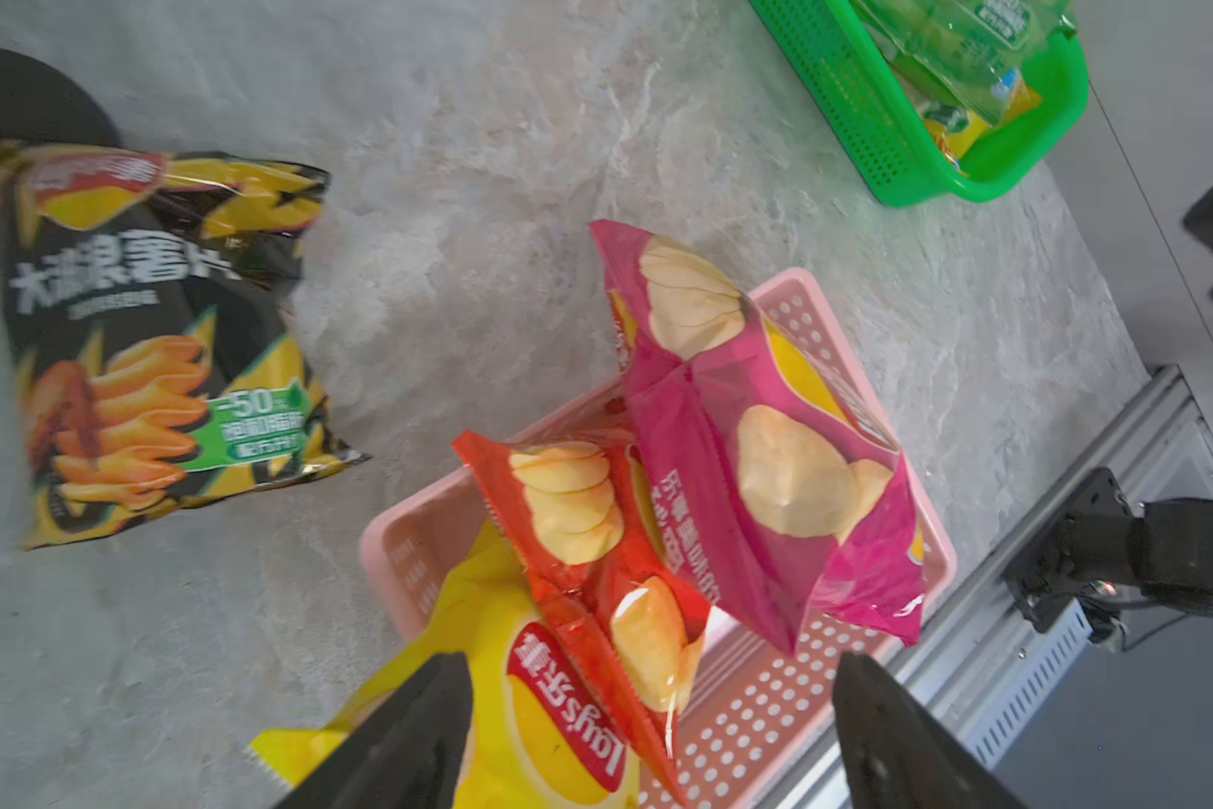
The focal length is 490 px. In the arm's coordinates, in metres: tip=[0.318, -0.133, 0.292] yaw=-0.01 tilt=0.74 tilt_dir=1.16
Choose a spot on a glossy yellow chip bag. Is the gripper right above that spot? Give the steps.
Glossy yellow chip bag: at (549, 754)
Spot straight below the gripper: (551, 571)
Error right in the picture ≈ 0.001 m
Error up in the picture ≈ -0.065 m
Picture right, in the arm's axes = (cos(yaw), sin(yaw)) = (cos(-0.01), sin(-0.01)) = (1.000, -0.010)
Picture up, in the arm's axes = (-sin(yaw), cos(yaw)) = (0.010, 1.000)
Move = error right × picture right + error up × picture up = 0.001 × (1.000, -0.010) + (-0.065) × (0.010, 1.000) = (0.000, -0.065) m
Goal = tip + move = (0.318, -0.133) + (0.000, -0.065) = (0.318, -0.198) m
Distance to move = √(0.000² + (-0.065)²) = 0.065 m
Lined up (within 0.02 m)? 0.065 ≥ 0.02, so no
